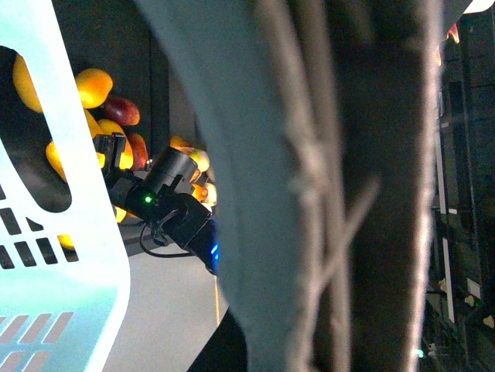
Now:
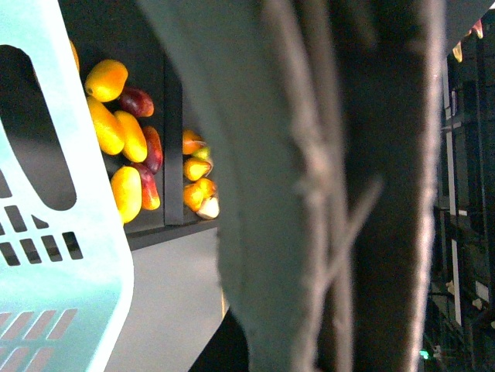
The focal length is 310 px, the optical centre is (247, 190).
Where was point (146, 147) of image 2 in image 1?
[132, 155]
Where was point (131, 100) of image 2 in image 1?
[116, 109]
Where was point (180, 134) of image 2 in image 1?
[167, 141]
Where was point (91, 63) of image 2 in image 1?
[75, 71]
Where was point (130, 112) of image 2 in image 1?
[114, 121]
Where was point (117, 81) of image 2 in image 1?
[102, 89]
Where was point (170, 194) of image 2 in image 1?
hidden
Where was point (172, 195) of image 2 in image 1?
hidden
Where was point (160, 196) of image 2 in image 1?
hidden
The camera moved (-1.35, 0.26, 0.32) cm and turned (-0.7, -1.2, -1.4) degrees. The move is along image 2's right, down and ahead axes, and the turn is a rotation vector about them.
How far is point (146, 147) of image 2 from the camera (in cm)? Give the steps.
Same point in image 1: (132, 155)
Lens distortion: small
With the camera's turn undone = (132, 155) rotated by (0.7, 1.2, 1.4) degrees = (140, 149)
Disparity in x = 140 - 146 = -6 px, too small to triangulate
Estimated depth ≈ 66.1 cm
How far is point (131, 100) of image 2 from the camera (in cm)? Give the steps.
Same point in image 1: (116, 109)
Lens distortion: small
With the camera's turn undone = (116, 109) rotated by (0.7, 1.2, 1.4) degrees = (125, 103)
Disparity in x = 125 - 131 = -6 px, too small to triangulate
Estimated depth ≈ 62.2 cm
